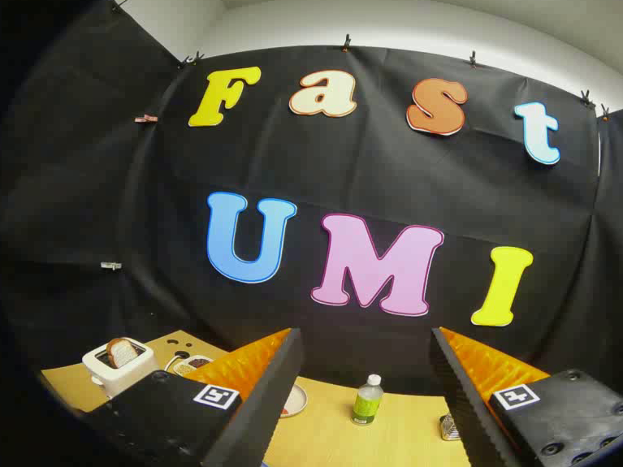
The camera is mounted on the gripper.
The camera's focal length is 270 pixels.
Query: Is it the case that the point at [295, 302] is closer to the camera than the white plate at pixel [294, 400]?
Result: no
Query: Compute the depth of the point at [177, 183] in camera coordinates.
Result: 37.8 inches
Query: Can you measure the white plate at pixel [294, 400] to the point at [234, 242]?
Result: 23.3 inches
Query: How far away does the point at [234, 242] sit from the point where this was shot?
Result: 34.2 inches
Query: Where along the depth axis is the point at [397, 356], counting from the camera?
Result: 27.9 inches
